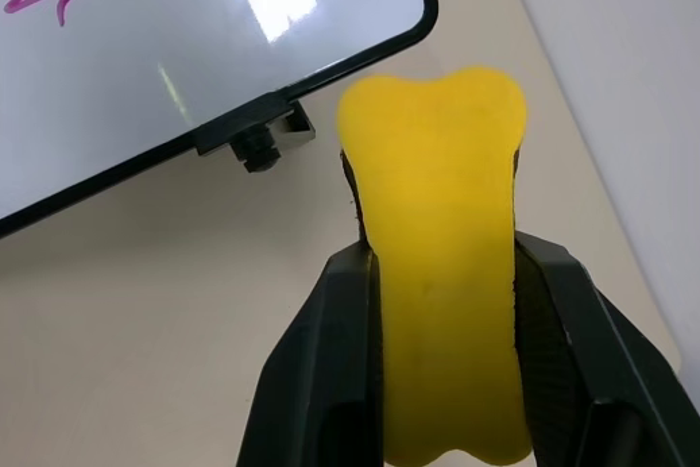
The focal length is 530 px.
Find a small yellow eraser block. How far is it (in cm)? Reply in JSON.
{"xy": [430, 147], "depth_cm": 8.9}
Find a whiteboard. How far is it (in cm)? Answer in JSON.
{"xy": [134, 11], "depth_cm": 16.5}
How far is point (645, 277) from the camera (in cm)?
44.0
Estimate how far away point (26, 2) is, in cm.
15.9
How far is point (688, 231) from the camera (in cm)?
39.9
